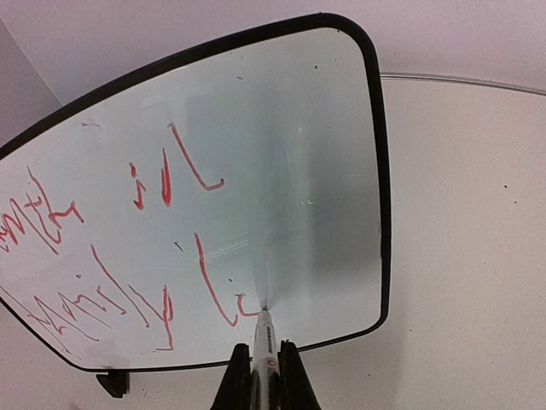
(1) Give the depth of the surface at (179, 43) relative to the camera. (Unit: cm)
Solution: ~45.5 cm
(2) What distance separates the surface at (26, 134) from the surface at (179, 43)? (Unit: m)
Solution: ~0.439 m
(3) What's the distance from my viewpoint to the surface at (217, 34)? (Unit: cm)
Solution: ~43.2 cm
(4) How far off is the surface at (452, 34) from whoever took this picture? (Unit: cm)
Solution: ~33.2 cm
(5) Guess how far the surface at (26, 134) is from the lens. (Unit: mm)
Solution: ~102 mm
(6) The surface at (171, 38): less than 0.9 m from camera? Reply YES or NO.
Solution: YES
